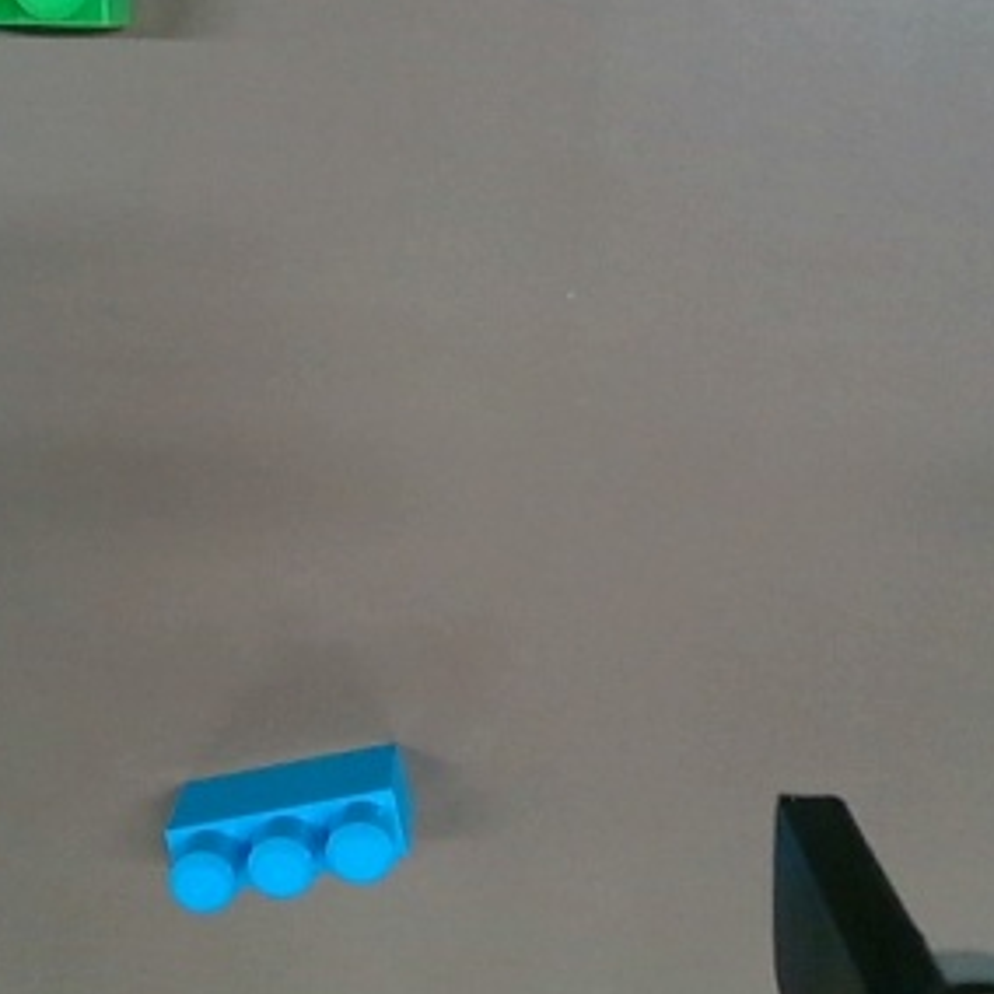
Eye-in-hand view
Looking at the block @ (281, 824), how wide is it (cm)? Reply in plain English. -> Probably around 5.5 centimeters.
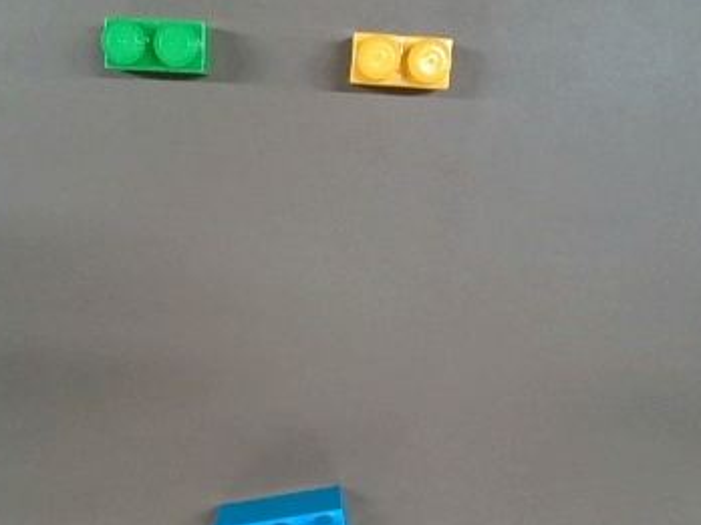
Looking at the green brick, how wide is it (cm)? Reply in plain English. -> Probably around 3.1 centimeters.
